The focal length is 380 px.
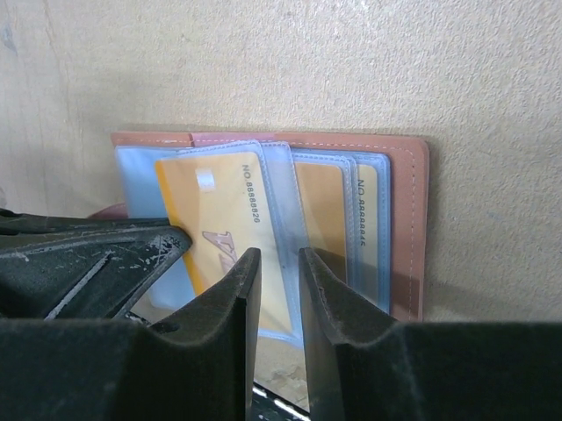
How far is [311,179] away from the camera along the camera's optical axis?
139 millimetres

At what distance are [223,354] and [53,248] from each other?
4.71 inches

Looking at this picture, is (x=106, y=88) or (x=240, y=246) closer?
(x=240, y=246)

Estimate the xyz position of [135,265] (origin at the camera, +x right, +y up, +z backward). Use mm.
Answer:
(-66, -25, -173)

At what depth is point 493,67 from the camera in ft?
0.335

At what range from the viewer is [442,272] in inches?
5.19

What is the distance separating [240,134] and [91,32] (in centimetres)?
10.0

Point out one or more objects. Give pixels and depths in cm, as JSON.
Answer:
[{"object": "card holder", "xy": [409, 220], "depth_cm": 12.6}]

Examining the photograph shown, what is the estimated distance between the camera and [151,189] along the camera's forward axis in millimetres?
194

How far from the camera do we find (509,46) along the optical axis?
0.099 m

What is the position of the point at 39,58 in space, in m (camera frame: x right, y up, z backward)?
(-0.140, 0.088, -0.220)

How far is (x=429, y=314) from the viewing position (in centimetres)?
14.1

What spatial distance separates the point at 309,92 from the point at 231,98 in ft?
0.119

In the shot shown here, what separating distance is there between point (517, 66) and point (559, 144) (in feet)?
0.078

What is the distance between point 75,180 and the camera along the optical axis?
0.249 metres

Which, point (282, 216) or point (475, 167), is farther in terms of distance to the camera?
point (282, 216)

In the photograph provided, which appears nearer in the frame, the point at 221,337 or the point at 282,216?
the point at 221,337

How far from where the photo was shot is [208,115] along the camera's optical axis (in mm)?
165
